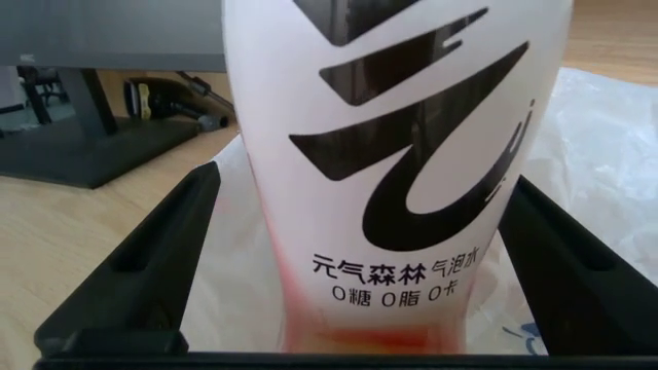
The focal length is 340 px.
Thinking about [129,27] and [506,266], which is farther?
[129,27]

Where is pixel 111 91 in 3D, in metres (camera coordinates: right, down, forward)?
(-0.307, -0.131, 0.474)

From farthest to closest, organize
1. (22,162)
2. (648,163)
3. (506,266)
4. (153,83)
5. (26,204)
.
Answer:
(153,83), (22,162), (26,204), (506,266), (648,163)

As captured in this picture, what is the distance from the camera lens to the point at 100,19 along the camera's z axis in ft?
1.112

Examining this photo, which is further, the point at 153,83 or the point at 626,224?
the point at 153,83

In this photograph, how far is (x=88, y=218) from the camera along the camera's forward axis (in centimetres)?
27.0

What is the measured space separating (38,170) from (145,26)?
0.182m

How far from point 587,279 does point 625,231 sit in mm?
141

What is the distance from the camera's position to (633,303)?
0.218ft

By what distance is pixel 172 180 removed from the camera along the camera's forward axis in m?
0.332

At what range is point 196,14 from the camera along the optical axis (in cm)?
29.4

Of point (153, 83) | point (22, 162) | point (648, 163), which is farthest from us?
point (153, 83)

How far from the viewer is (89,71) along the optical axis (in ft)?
1.256

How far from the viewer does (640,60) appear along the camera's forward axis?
0.896 ft

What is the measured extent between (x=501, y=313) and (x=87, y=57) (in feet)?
1.446

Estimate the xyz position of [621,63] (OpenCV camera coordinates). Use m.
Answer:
(0.248, -0.102, 0.278)

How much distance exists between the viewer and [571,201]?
0.178 m

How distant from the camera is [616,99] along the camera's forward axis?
6.71 inches

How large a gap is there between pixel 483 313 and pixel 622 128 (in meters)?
0.121

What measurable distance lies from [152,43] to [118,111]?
22.3cm

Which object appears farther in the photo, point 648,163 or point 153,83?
point 153,83

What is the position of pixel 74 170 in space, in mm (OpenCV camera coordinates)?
(-252, -14, 332)

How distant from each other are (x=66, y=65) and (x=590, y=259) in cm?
47.7
